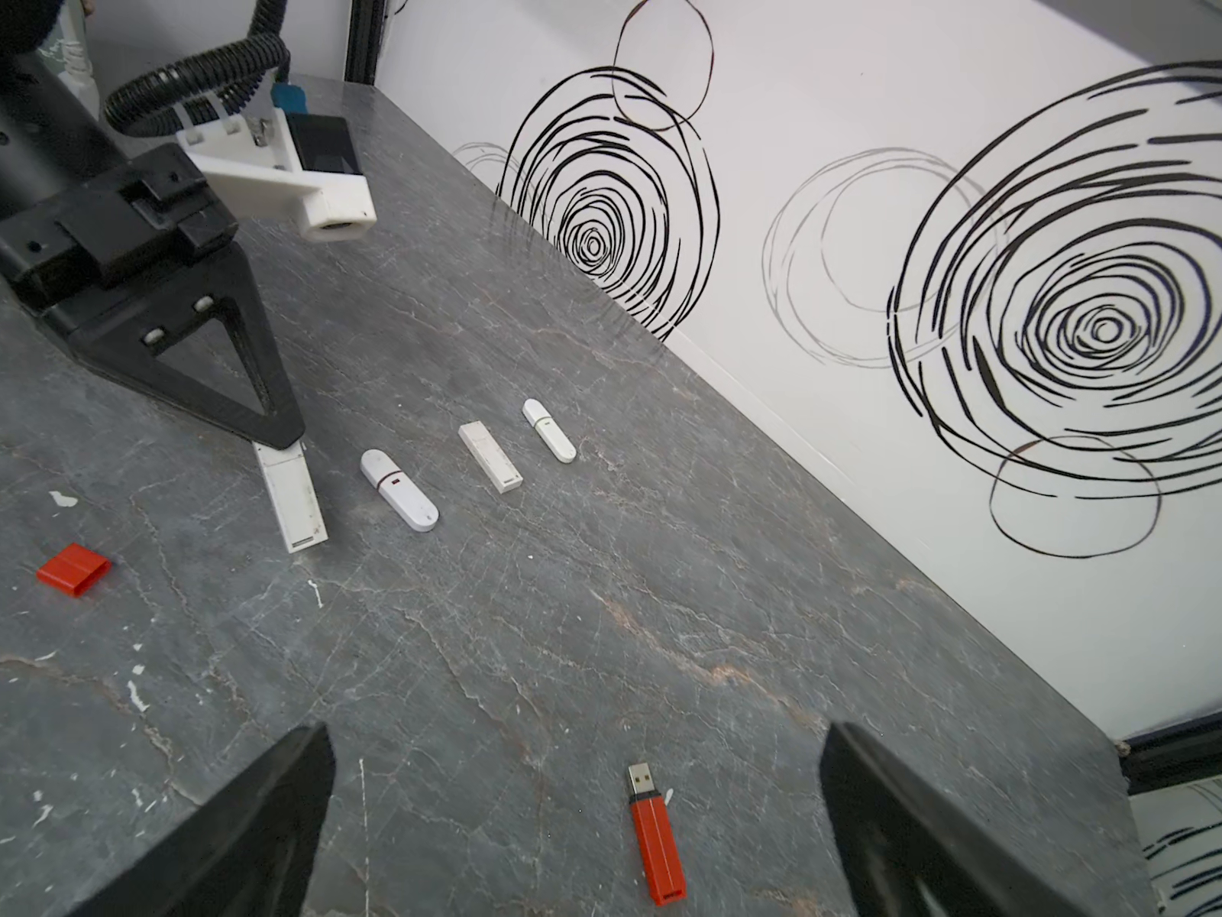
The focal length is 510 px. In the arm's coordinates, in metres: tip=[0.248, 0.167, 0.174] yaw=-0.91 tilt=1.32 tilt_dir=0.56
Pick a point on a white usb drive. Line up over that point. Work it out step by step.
White usb drive: pixel (535, 412)
Spot straight below the gripper: (414, 913)
Error right in the image: about 0.020 m
Error up in the image: about 0.288 m
Image right, in the arm's axes = (cos(yaw), sin(yaw)) = (cos(-0.91), sin(-0.91)) = (0.614, -0.790)
Image up, in the arm's axes = (-sin(yaw), cos(yaw)) = (0.790, 0.614)
Move = error right * image right + error up * image up = 0.020 * (0.614, -0.790) + 0.288 * (0.790, 0.614) = (0.240, 0.161) m
Target = tip + move = (0.248, 0.167) + (0.240, 0.161) = (0.488, 0.328) m
Length of the move = sqrt(0.240^2 + 0.161^2) = 0.289 m
Already lined up (within 0.02 m)? 0.289 >= 0.02, so no
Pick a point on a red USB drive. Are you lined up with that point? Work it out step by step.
Red USB drive: pixel (647, 804)
Spot straight below the gripper: (414, 913)
Error right in the image: about 0.102 m
Error up in the image: about 0.045 m
Image right, in the arm's axes = (cos(yaw), sin(yaw)) = (cos(-0.91), sin(-0.91)) = (0.614, -0.790)
Image up, in the arm's axes = (-sin(yaw), cos(yaw)) = (0.790, 0.614)
Move = error right * image right + error up * image up = 0.102 * (0.614, -0.790) + 0.045 * (0.790, 0.614) = (0.098, -0.053) m
Target = tip + move = (0.248, 0.167) + (0.098, -0.053) = (0.346, 0.114) m
Length of the move = sqrt(0.098^2 + (-0.053)^2) = 0.111 m
Lined up (within 0.02 m)? 0.111 >= 0.02, so no
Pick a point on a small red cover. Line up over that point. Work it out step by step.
Small red cover: pixel (76, 568)
Spot straight below the gripper: (414, 913)
Error right in the image: about -0.167 m
Error up in the image: about 0.091 m
Image right, in the arm's axes = (cos(yaw), sin(yaw)) = (cos(-0.91), sin(-0.91)) = (0.614, -0.790)
Image up, in the arm's axes = (-sin(yaw), cos(yaw)) = (0.790, 0.614)
Move = error right * image right + error up * image up = -0.167 * (0.614, -0.790) + 0.091 * (0.790, 0.614) = (-0.031, 0.188) m
Target = tip + move = (0.248, 0.167) + (-0.031, 0.188) = (0.217, 0.355) m
Length of the move = sqrt((-0.031)^2 + 0.188^2) = 0.191 m
Already lined up (within 0.02 m)? 0.191 >= 0.02, so no
